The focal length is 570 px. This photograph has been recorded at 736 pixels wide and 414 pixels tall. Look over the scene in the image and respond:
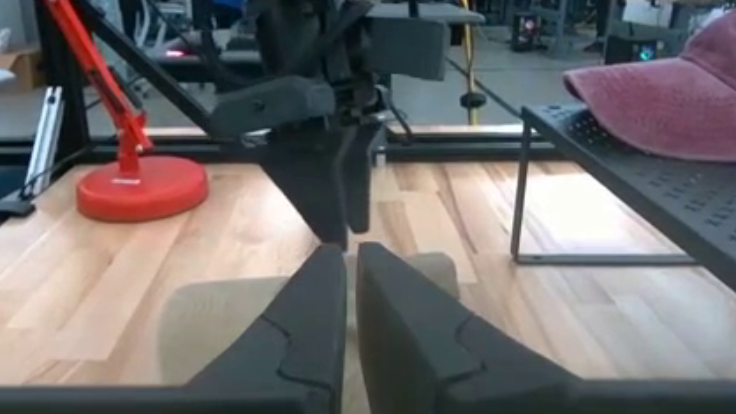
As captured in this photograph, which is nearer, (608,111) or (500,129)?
(608,111)

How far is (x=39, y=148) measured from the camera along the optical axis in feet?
2.179

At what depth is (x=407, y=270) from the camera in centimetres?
9.3

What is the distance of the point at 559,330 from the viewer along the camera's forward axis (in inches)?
17.12

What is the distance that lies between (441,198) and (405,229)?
9.3cm

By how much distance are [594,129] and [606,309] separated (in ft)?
0.466

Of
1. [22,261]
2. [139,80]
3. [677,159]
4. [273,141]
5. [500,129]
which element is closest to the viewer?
[273,141]

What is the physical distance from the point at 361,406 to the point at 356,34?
0.213 m

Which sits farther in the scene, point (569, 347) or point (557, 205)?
point (557, 205)

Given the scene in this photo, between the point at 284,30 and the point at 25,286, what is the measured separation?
1.075 ft

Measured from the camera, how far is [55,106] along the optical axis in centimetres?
69.1

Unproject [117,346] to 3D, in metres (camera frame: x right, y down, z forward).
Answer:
(-0.177, 0.098, 0.390)

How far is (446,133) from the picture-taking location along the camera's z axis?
84.1 cm

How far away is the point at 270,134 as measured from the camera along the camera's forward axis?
0.301 m

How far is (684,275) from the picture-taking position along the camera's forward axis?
0.515 metres

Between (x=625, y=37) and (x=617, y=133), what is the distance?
536.8cm

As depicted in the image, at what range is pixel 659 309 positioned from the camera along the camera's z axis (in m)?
0.465

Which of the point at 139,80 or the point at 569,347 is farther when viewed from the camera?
the point at 139,80

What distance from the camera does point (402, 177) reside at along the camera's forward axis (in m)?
0.720

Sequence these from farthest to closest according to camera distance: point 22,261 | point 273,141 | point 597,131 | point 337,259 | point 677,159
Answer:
point 22,261 > point 597,131 > point 677,159 > point 273,141 > point 337,259

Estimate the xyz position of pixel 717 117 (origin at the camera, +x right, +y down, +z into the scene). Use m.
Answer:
(0.204, -0.054, 0.359)

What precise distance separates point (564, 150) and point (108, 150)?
0.601 m

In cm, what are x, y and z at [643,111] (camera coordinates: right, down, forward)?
(16.8, -5.9, 36.9)
